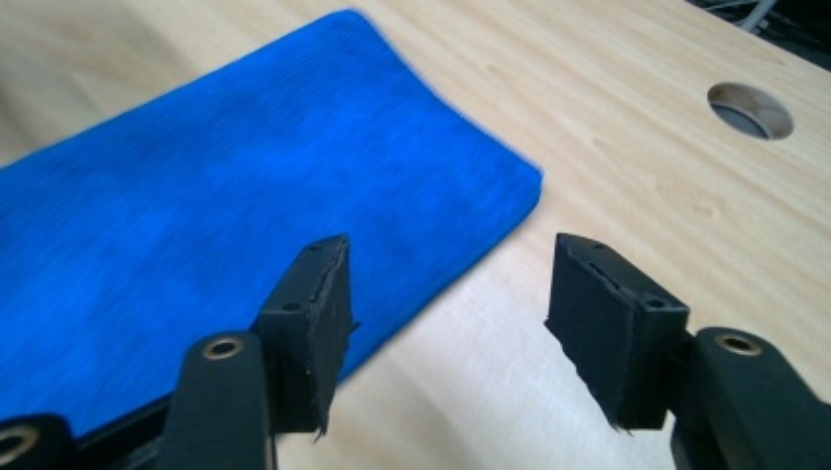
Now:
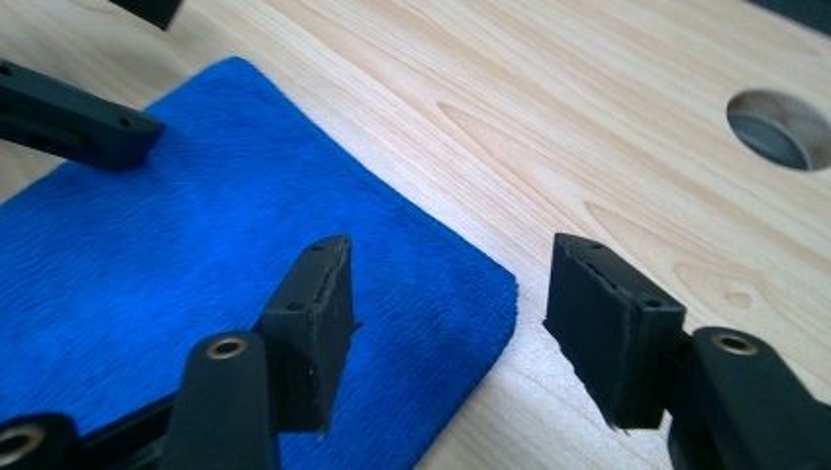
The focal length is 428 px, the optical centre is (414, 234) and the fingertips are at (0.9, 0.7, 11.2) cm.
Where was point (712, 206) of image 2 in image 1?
[689, 153]
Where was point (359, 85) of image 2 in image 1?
[430, 48]
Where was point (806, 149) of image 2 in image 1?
[769, 131]
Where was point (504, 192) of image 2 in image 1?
[533, 127]
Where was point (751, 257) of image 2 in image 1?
[716, 187]
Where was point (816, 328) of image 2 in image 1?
[756, 234]
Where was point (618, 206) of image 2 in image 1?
[618, 144]
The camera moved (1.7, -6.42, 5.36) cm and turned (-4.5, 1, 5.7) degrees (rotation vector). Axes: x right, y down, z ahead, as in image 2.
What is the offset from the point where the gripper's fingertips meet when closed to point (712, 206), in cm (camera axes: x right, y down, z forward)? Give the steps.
In image 1: (689, 153)
Lens distortion: small
Corrected for the turn = (689, 153) rotated by (4.5, -1, -5.7) degrees = (673, 92)
Parallax in y = 92 − 206 = -114 px
Pixels from centre = 92 − 234 = -142 px
Depth = (focal length × move down − pixels from centre × move ahead) ÷ parallax = (428 × (-6.42) − (-142) × 5.36) ÷ (-114) = (-2747.76 − (-761.12)) ÷ (-114) = -1986.64 ÷ (-114) = 17.4 cm
Right of the camera = (x − centre x) × depth ÷ focal length = (712 − 414) × 17.4 ÷ 428 = 12.1 cm
Down from the camera = (y − centre y) × depth ÷ focal length = (206 − 234) × 17.4 ÷ 428 = -1.1 cm
From the fingertips = (right, down, depth) − fingertips = (12.1, -1.1, 17.4) − (0.9, 0.7, 11.2) = (11.2, -1.8, 6.2) cm
Between the fingers? no
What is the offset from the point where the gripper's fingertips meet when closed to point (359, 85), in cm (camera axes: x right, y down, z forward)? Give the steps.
In image 1: (430, 48)
Lens distortion: small
Corrected for the turn = (430, 48) rotated by (4.5, -1, -5.7) degrees = (402, 6)
Parallax in y = 6 − 85 = -79 px
Pixels from centre = 6 − 234 = -228 px
Depth = (focal length × move down − pixels from centre × move ahead) ÷ parallax = (428 × (-6.42) − (-228) × 5.36) ÷ (-79) = (-2747.76 − (-1222.08)) ÷ (-79) = -1525.68 ÷ (-79) = 19.3 cm
Right of the camera = (x − centre x) × depth ÷ focal length = (359 − 414) × 19.3 ÷ 428 = -2.5 cm
Down from the camera = (y − centre y) × depth ÷ focal length = (85 − 234) × 19.3 ÷ 428 = -6.7 cm
From the fingertips = (right, down, depth) − fingertips = (-2.5, -6.7, 19.3) − (0.9, 0.7, 11.2) = (-3.4, -7.4, 8.1) cm
Between the fingers? no
